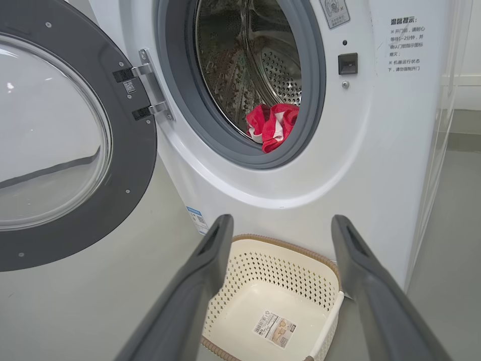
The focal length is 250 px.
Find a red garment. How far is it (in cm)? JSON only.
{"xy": [271, 122], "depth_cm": 45.8}
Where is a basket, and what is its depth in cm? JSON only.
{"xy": [273, 309], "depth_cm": 50.7}
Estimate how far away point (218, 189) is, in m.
0.524
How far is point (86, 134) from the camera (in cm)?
41.9
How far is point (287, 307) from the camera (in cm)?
50.3
